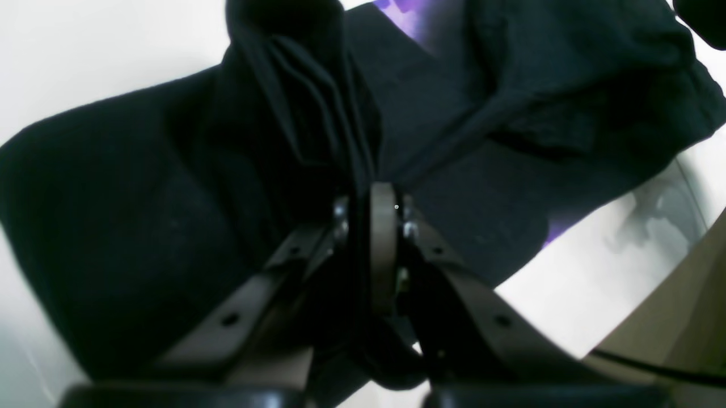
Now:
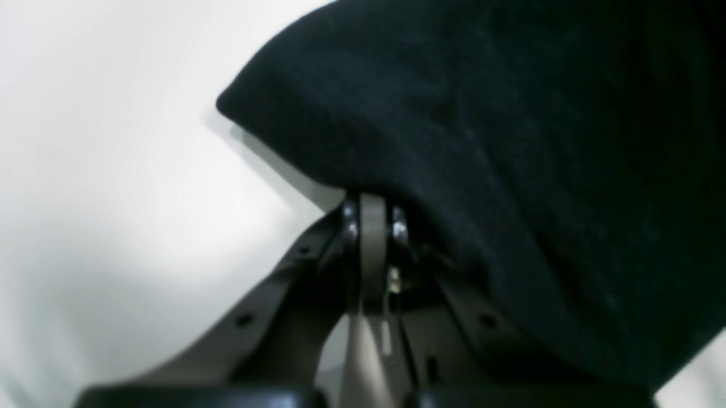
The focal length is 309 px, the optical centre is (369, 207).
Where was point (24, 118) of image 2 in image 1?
out of view
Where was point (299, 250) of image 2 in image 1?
on the gripper
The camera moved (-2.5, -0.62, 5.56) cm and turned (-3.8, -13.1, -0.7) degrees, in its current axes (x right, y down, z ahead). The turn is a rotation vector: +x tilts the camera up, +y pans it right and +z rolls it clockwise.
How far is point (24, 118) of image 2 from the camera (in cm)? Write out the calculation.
Match in image 1: out of view, so can't triangulate
Depth ≈ 13.2 cm
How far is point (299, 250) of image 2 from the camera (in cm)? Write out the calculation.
Match in image 1: it moves with the camera, so can't triangulate
Depth ≈ 8.8 cm
